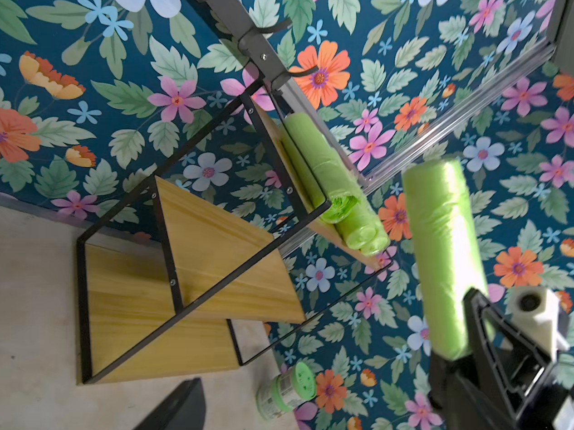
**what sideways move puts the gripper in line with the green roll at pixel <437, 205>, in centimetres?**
7.5 cm to the right

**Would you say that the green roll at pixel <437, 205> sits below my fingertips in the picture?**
no

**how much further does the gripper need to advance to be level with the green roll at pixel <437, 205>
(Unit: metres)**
0.133 m

